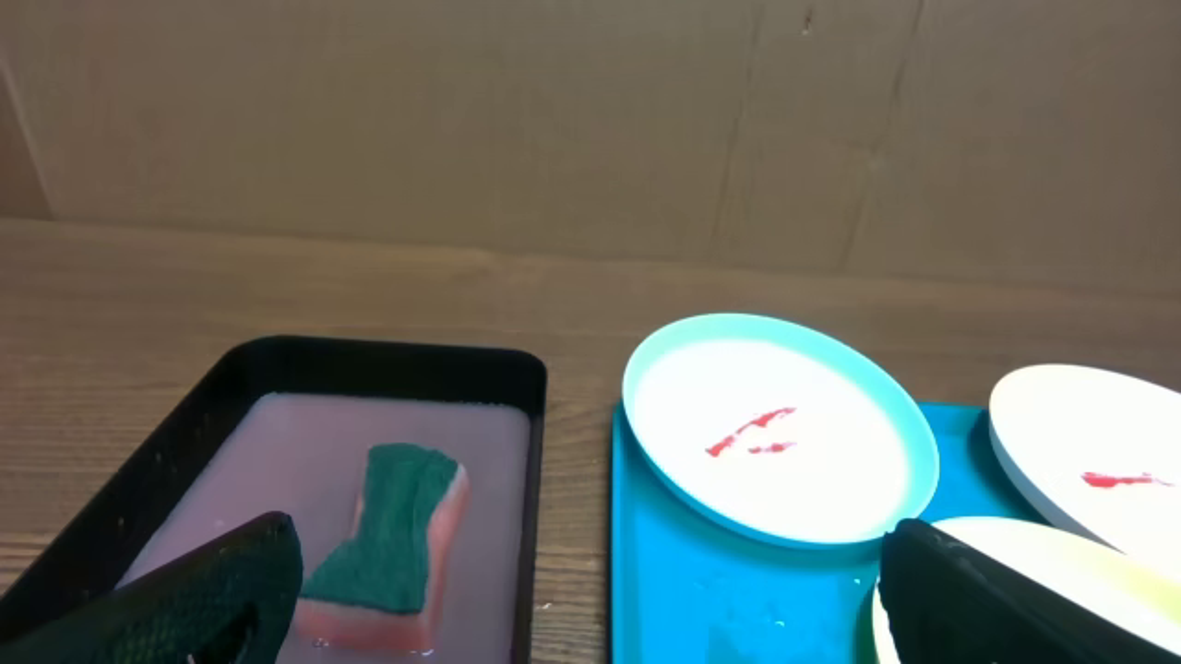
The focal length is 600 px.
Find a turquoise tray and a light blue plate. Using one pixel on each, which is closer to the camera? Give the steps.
Turquoise tray: pixel (724, 598), depth ~ 27.3 cm
Light blue plate: pixel (764, 367), depth ~ 41.2 cm
Depths: 27.3 < 41.2
Answer: turquoise tray
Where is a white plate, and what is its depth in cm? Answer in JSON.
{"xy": [1084, 421], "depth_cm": 38.8}
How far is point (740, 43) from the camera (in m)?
0.532
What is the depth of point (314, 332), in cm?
43.8
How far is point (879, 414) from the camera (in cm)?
37.8
